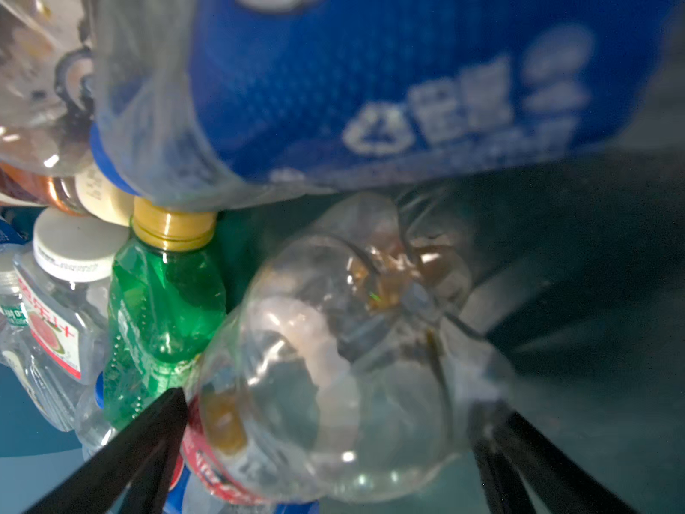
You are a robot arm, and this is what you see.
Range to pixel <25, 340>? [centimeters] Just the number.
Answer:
21.3
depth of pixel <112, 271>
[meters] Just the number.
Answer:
0.130
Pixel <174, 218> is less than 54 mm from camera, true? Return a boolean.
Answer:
false
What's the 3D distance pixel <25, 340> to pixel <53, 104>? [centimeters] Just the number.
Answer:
24.5
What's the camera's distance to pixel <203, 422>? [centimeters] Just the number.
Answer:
8.8
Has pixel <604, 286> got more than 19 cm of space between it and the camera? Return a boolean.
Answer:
false
